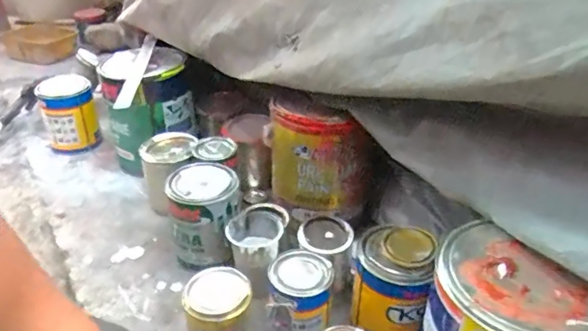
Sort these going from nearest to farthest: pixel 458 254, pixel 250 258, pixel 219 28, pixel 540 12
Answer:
pixel 540 12 < pixel 458 254 < pixel 250 258 < pixel 219 28

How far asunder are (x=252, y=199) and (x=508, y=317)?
1.805 ft

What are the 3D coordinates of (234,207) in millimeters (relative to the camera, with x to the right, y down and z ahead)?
(-86, 60, 703)

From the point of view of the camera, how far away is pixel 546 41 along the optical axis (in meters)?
0.402

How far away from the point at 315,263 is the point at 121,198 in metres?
0.483

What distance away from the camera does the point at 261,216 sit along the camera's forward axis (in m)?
0.697

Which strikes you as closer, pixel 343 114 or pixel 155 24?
pixel 343 114

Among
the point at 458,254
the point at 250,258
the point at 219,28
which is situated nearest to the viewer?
the point at 458,254

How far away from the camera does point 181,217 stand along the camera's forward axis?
678 millimetres

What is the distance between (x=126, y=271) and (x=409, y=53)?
0.510 meters

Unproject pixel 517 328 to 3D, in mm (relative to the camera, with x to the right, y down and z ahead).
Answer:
(184, 134, 402)

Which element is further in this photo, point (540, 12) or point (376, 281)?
point (376, 281)

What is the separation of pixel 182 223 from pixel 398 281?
1.028ft

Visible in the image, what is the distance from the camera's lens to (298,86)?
2.232ft

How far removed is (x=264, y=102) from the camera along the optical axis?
102.5 cm

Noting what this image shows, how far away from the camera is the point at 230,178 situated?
0.708 metres

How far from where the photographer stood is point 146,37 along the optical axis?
0.946 m

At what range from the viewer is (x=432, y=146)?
61.8 centimetres

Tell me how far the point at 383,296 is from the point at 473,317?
0.565ft

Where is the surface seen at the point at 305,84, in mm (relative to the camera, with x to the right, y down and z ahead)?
(15, -109, 659)

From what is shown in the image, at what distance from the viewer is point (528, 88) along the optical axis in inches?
15.86

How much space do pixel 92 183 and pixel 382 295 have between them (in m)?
0.627

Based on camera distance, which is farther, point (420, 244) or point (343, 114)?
point (343, 114)
